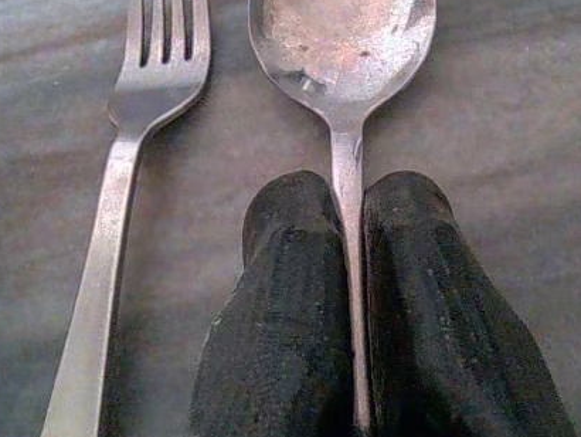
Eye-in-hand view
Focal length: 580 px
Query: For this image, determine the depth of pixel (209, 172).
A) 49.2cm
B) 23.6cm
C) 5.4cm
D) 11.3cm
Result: D) 11.3cm
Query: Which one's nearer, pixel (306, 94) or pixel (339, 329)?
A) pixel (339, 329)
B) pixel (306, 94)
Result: A) pixel (339, 329)
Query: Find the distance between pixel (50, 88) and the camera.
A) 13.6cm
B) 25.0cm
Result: A) 13.6cm
